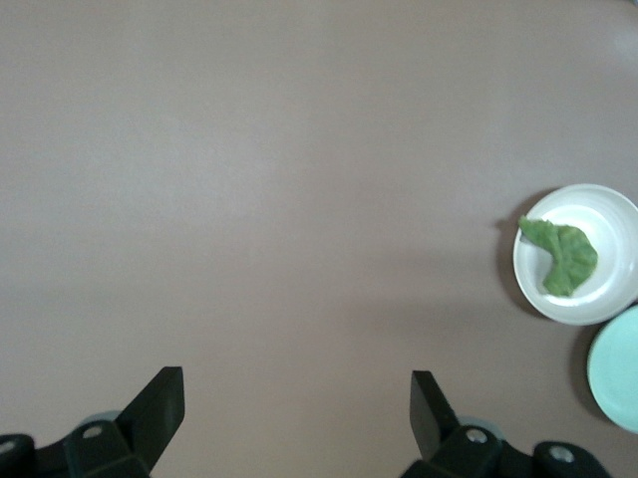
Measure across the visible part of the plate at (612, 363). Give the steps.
True size ~ 15.1 cm
Edges: (612, 320), (612, 420)
Size in pixels = 420 - 320 = 100 px
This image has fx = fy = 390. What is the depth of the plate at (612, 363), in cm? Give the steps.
Distance = focal length * true size / size in pixels = 390 * 15.1 / 100 = 58.9 cm
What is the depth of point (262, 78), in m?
0.543
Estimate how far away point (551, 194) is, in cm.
53.7
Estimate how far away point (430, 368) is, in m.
0.577
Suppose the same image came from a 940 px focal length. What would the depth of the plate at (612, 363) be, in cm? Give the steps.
Distance = focal length * true size / size in pixels = 940 * 15.1 / 100 = 141.9 cm
